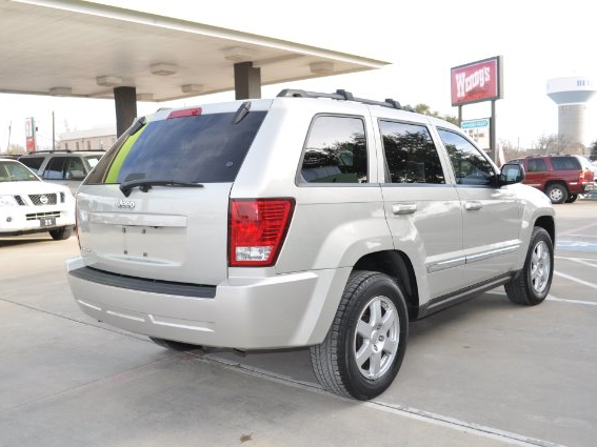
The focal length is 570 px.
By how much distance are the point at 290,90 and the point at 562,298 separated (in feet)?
14.1

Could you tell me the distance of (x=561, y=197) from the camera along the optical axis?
21827 mm

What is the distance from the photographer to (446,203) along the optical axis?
173 inches

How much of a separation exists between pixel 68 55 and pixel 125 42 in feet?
8.59

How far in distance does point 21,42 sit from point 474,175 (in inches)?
575

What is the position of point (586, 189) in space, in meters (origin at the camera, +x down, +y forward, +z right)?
(-1.25, 21.43, 10.71)

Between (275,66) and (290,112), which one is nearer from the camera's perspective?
(290,112)

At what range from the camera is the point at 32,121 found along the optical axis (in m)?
74.8

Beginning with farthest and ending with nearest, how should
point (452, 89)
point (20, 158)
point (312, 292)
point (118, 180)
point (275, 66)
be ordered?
point (452, 89), point (275, 66), point (20, 158), point (118, 180), point (312, 292)

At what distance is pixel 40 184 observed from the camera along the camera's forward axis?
11.6 meters

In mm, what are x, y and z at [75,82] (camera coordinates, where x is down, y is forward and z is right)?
(-5618, 22692, -8888)

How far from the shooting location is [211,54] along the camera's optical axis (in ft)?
59.0

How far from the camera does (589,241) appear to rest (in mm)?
11133

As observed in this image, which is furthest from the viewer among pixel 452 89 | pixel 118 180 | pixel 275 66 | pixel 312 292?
pixel 452 89

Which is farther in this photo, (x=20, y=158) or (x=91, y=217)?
(x=20, y=158)

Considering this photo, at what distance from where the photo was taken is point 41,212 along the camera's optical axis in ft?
36.6

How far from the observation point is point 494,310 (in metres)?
5.77

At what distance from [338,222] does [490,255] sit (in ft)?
6.94

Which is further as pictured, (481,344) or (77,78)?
(77,78)

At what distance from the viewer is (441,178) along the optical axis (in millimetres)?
4496

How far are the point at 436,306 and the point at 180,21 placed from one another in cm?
1225

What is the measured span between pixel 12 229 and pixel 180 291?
8.89m

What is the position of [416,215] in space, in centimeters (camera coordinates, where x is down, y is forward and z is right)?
(-6, 404, 83)
